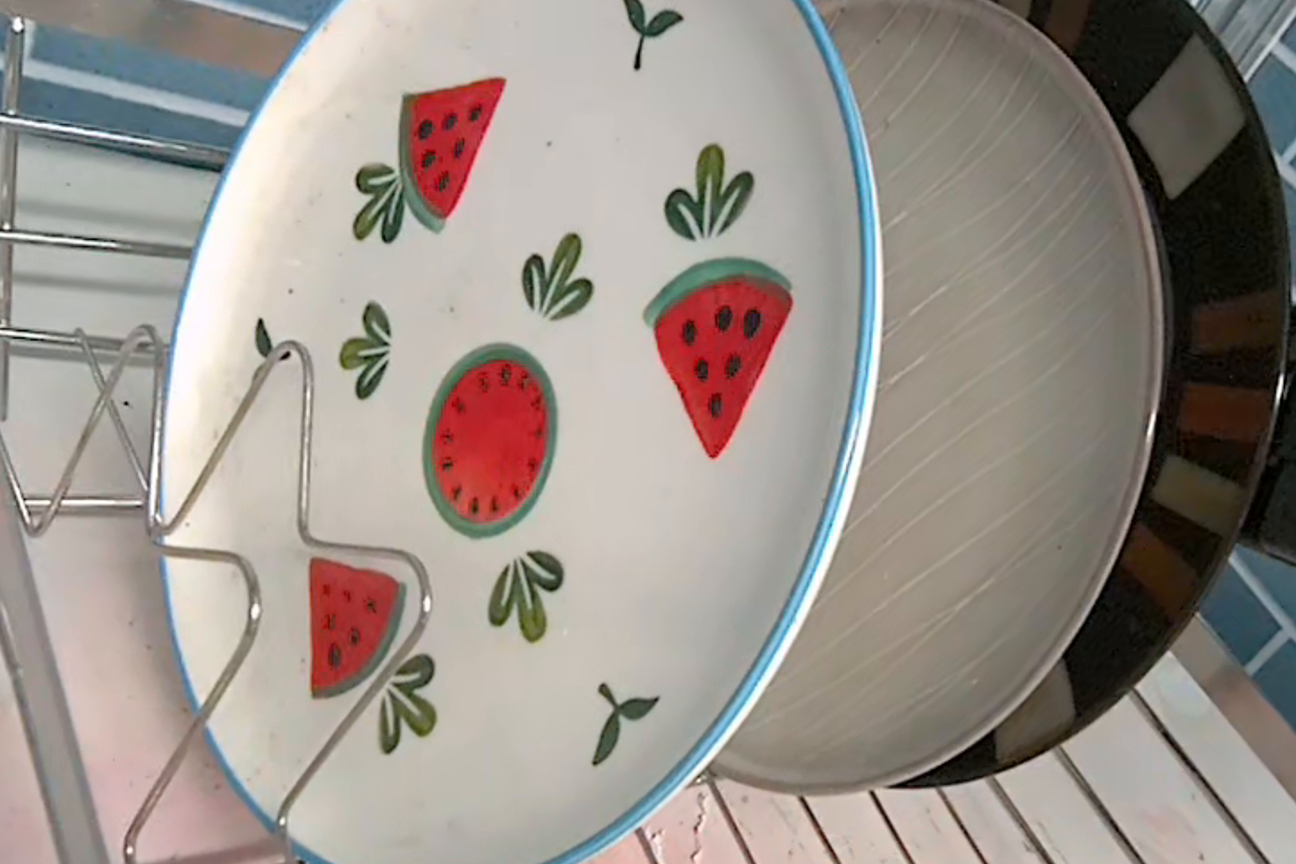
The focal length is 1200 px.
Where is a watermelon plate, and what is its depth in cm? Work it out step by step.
Position in the image: (520, 395)
Edges: (486, 526), (495, 354)
Size in the image = √((495 - 486)² + (526 - 354)²) = 172 px
True size ≈ 3.6 cm
Distance from the camera = focal length × true size / size in the image = 1200 × 3.6 / 172 = 25.1 cm
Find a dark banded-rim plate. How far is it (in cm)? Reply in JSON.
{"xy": [1214, 318], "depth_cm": 27.4}
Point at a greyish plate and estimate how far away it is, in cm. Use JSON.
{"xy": [981, 431], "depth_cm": 29.7}
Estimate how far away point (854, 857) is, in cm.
39.3
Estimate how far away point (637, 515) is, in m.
0.243
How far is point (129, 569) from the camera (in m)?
0.329
